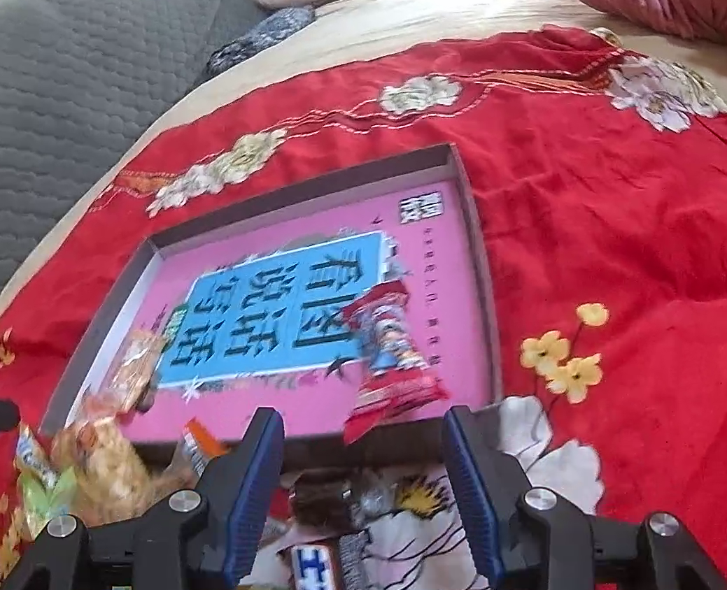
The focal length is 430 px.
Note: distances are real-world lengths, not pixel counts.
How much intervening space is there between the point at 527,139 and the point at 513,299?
16.6 centimetres

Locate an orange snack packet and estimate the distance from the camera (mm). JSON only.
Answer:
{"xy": [135, 367], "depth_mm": 271}

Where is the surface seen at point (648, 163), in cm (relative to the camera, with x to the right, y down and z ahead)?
(21.4, -10.1, 26.2)

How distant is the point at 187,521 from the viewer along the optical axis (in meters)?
0.067

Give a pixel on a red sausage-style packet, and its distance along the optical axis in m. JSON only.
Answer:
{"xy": [389, 360], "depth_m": 0.161}

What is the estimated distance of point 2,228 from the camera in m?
0.595

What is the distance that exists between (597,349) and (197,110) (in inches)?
34.38

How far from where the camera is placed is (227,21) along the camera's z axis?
1308 millimetres

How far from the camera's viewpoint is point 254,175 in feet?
1.454

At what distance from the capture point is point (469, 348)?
20.8 cm

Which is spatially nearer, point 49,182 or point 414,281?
point 414,281

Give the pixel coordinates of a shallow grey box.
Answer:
(480, 265)

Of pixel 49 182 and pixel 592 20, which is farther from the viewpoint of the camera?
pixel 49 182

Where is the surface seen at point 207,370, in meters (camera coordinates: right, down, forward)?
(-0.101, 0.048, 0.262)

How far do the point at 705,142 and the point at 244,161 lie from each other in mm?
496

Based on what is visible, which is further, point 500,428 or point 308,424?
point 308,424

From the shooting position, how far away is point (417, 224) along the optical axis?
29.8 centimetres

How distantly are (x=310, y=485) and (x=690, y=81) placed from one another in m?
0.486

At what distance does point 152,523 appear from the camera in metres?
0.065

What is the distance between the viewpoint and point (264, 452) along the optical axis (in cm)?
9.8
